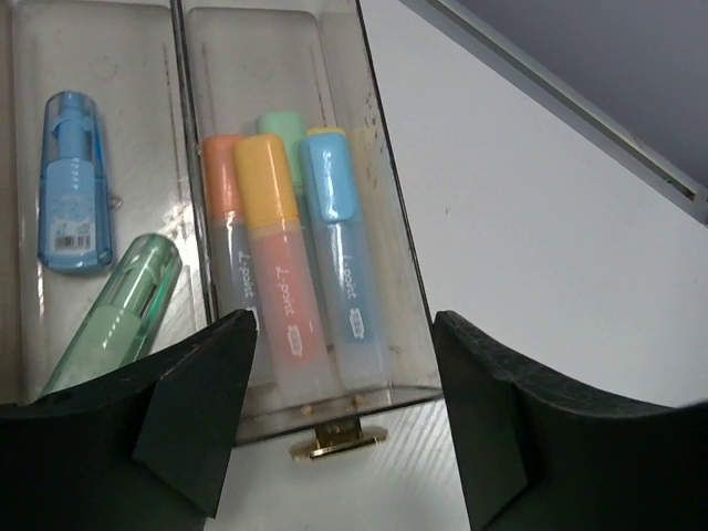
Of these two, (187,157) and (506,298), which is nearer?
(187,157)

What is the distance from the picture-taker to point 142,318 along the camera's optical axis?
0.180m

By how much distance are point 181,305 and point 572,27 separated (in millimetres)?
307

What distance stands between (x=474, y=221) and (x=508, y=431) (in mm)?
185

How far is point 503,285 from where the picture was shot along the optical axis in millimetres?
242

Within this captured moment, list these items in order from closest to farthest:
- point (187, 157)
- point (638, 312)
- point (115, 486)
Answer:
point (115, 486), point (187, 157), point (638, 312)

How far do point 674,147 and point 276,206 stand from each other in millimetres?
313

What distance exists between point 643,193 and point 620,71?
0.090 metres

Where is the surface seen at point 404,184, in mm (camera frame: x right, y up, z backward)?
(26, 49, -240)

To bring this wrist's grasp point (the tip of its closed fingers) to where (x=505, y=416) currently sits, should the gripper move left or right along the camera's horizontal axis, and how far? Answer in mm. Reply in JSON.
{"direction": "right", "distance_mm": 32}

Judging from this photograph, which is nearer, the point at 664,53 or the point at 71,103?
the point at 71,103

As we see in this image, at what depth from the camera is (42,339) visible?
6.97 inches

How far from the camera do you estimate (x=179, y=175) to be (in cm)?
20.8

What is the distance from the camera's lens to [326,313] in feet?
0.613

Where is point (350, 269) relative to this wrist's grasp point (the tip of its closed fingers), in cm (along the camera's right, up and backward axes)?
(0.3, 1.7, -3.8)

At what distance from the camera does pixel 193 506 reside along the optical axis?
0.323 ft

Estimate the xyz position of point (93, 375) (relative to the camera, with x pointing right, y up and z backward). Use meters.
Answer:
(-0.103, -0.040, -0.167)

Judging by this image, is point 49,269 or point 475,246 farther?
point 475,246

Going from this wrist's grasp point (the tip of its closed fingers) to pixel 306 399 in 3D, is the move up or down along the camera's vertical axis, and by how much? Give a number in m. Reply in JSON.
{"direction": "down", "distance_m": 0.035}

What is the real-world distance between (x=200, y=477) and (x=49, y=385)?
0.335 feet

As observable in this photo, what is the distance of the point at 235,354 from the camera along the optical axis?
0.431ft

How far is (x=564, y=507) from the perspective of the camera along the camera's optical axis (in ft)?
0.200

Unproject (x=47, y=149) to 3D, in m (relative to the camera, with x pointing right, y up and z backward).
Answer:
(-0.133, 0.052, -0.184)

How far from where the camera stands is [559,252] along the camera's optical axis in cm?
25.7

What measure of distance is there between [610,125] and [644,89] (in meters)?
0.034

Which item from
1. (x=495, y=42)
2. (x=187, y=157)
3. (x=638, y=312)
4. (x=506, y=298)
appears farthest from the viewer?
(x=495, y=42)

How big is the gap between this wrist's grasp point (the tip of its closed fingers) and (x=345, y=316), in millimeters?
34
